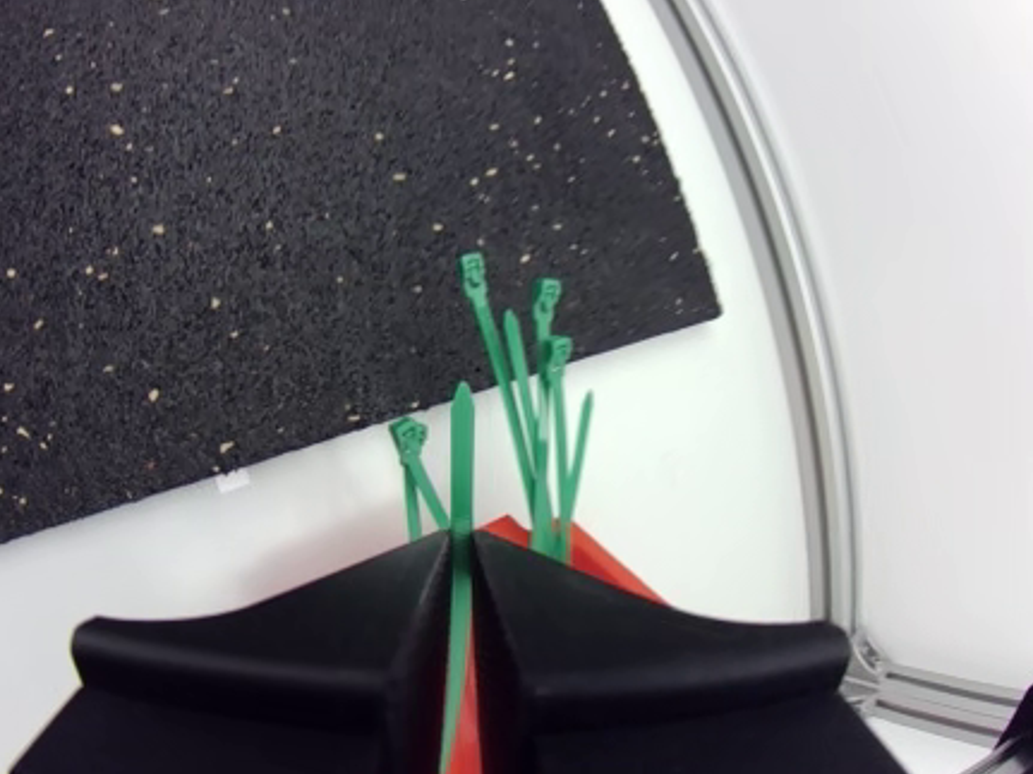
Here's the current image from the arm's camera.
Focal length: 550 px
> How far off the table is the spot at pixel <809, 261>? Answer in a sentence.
Measured up from the table, the spot at pixel <809, 261> is at 3.5 cm.
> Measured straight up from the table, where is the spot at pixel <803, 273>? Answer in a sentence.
Measured up from the table, the spot at pixel <803, 273> is at 3.6 cm.
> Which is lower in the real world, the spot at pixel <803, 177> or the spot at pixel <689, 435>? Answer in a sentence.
Of the spot at pixel <803, 177> and the spot at pixel <689, 435>, the spot at pixel <689, 435> is lower.
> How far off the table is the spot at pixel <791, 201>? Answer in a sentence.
The spot at pixel <791, 201> is 3.5 cm above the table.
